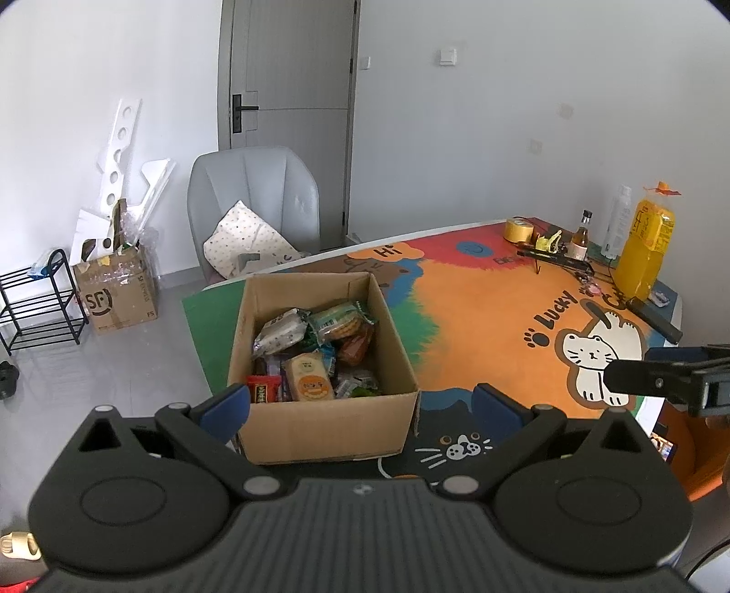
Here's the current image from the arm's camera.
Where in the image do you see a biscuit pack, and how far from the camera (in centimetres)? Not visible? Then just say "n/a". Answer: [308, 383], 31cm
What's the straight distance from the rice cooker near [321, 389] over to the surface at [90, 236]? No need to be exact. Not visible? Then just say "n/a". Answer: n/a
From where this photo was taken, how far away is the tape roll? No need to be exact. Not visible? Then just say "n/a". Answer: 81cm
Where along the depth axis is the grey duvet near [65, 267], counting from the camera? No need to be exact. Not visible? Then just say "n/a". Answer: n/a
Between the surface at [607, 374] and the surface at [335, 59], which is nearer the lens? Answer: the surface at [607, 374]
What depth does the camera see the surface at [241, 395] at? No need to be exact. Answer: 12cm
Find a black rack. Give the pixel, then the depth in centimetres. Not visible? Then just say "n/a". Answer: [557, 260], 73cm
